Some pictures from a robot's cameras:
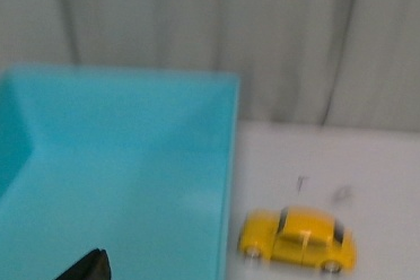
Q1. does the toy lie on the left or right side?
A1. right

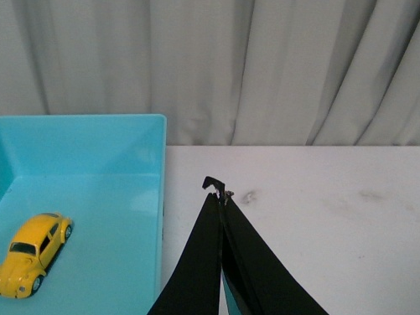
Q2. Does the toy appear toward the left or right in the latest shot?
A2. left

